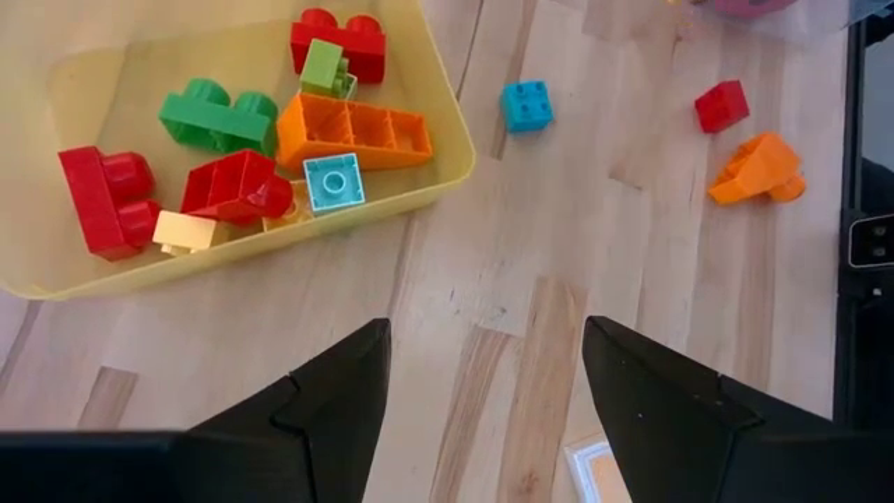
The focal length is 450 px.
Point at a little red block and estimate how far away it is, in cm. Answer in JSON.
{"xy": [721, 106], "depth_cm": 37.3}
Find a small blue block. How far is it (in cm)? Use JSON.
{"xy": [330, 172], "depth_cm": 28.2}
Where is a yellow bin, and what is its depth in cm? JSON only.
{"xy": [101, 55], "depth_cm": 30.8}
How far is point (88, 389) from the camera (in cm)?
27.4
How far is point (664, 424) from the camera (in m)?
0.074
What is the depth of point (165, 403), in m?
0.281
